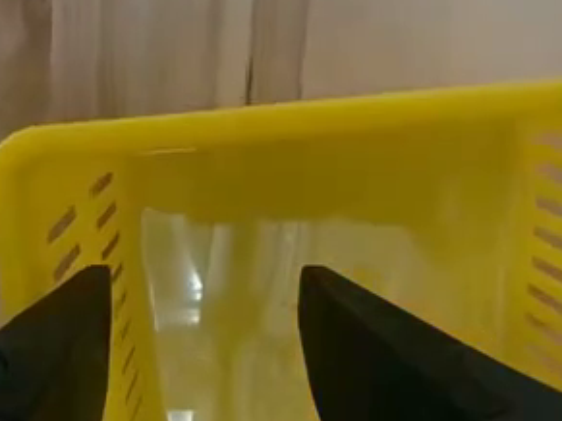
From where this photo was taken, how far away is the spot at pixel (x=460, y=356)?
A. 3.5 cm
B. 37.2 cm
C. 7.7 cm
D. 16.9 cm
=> C.
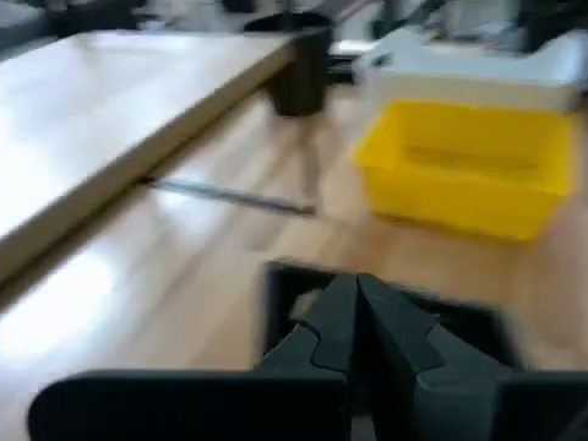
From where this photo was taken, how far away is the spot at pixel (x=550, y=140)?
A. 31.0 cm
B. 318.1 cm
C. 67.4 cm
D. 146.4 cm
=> A.
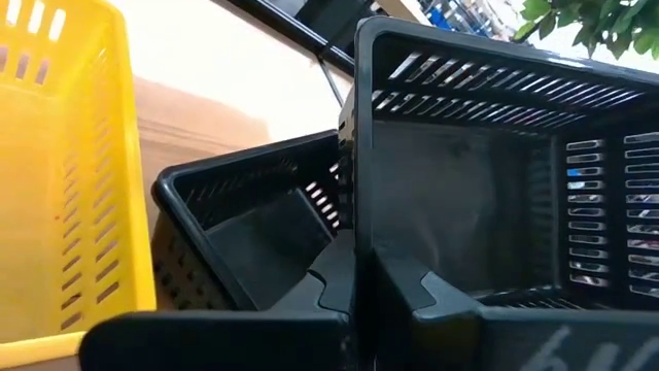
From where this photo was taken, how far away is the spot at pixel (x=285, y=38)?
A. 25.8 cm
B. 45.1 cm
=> B.
